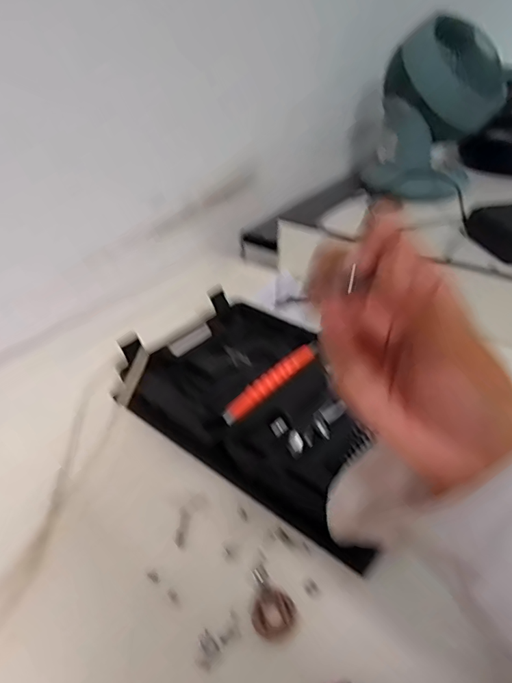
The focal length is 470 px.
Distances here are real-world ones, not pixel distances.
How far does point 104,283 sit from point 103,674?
52.1 centimetres

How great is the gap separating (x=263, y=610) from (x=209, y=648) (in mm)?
47

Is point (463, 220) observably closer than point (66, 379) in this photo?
No

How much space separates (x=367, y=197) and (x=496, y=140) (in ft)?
1.44

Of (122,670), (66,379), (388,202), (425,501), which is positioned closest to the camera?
(425,501)

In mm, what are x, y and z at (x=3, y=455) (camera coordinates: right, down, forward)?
(-333, 150, 620)

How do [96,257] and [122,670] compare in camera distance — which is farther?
[96,257]

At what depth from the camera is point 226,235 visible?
0.92 meters

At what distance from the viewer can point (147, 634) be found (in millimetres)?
354

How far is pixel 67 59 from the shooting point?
826mm

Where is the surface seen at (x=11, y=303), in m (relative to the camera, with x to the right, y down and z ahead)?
(-0.348, -0.054, 0.671)

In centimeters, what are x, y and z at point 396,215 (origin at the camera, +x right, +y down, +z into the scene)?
(30.9, -27.7, 103.3)

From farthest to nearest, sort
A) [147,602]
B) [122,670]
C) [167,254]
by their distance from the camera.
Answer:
[167,254]
[147,602]
[122,670]

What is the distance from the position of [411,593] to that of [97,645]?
242mm

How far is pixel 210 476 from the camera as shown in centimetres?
46.1

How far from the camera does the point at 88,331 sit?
2.326ft

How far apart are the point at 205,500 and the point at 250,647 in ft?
0.42

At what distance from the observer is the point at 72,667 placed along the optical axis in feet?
1.12

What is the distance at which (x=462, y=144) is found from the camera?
1260mm

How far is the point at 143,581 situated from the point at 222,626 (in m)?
0.08

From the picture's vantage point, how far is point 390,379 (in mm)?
213

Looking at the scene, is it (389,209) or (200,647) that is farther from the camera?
(389,209)

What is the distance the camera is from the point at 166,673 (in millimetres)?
330
